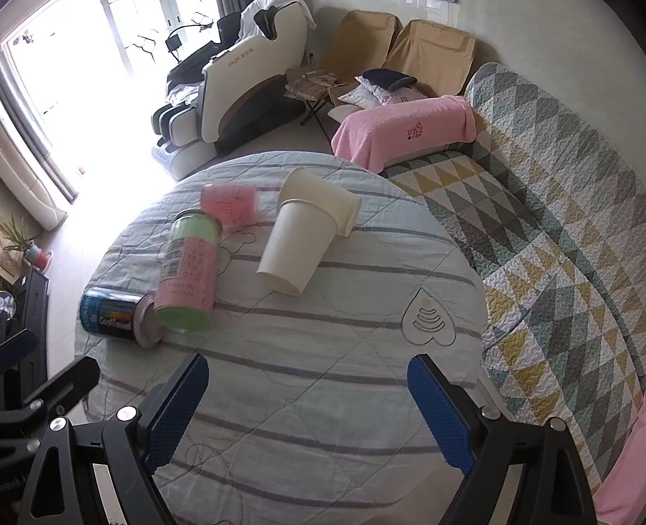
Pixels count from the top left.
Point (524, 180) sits 32.6 inches from the camera.
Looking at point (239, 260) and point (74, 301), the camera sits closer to point (239, 260).
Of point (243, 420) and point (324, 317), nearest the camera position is point (243, 420).
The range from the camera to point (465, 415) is 2.8 inches.
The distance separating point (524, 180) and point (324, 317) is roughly 40.9 inches.
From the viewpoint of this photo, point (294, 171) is 12.5 inches away.
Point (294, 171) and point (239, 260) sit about 5.1 inches from each other.
